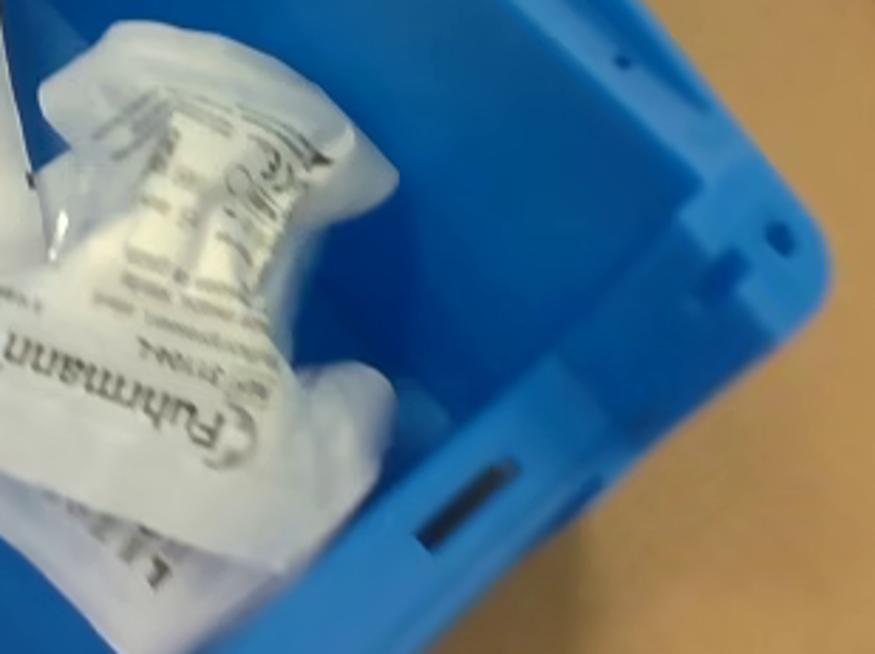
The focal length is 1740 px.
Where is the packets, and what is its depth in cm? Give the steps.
Location: (134, 315)
Opposite edges: (60, 493), (334, 107)
Size in the image = √((334 − 60)² + (493 − 107)²) = 473 px
True size ≈ 7.9 cm
Distance = focal length × true size / size in the image = 1740 × 7.9 / 473 = 29.1 cm
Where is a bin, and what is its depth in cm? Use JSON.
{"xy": [647, 148], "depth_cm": 24.0}
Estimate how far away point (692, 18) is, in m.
0.406
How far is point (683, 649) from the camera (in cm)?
31.6
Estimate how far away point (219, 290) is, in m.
0.294
